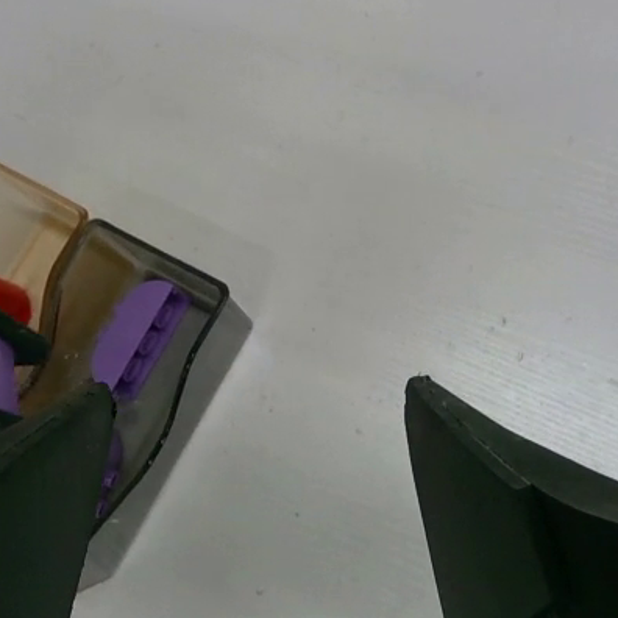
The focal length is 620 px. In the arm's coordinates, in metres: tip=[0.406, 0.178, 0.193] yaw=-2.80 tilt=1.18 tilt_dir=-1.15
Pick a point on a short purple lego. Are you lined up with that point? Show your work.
Short purple lego: pixel (142, 325)
Going straight down, the gripper lands at: (334, 448)
Error right in the picture ≈ -0.089 m
Error up in the picture ≈ 0.058 m
Picture right, in the arm's axes = (cos(yaw), sin(yaw)) = (cos(-2.80), sin(-2.80)) = (-0.942, -0.335)
Picture up, in the arm's axes = (-sin(yaw), cos(yaw)) = (0.335, -0.942)
Move = error right * picture right + error up * picture up = -0.089 * (-0.942, -0.335) + 0.058 * (0.335, -0.942) = (0.103, -0.025) m
New position = tip + move = (0.406, 0.178) + (0.103, -0.025) = (0.509, 0.153) m
Distance to move = sqrt(0.103^2 + (-0.025)^2) = 0.106 m
Lined up (within 0.02 m)? 0.106 >= 0.02, so no
